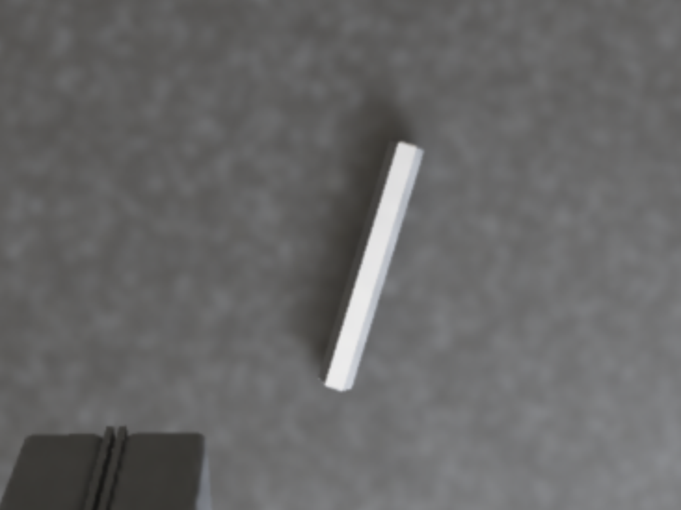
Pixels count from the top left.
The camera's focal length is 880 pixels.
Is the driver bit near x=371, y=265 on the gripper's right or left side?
right
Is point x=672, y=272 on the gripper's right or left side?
right
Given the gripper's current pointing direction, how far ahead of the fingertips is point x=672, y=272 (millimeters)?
106 mm
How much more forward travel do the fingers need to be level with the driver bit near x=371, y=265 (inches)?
4.1 in
